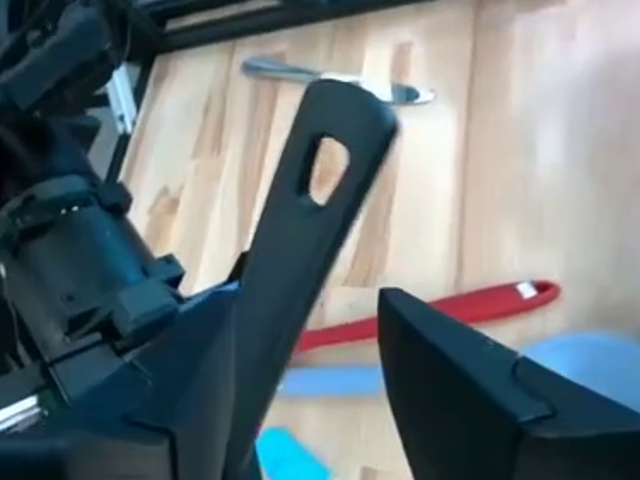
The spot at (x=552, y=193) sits 415 millimetres from the camera.
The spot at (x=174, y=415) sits 60 millimetres from the camera.
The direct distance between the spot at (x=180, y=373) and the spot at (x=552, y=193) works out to 393 millimetres.
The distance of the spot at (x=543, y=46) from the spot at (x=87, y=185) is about 389 millimetres.
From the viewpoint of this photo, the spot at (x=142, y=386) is 66 millimetres away.
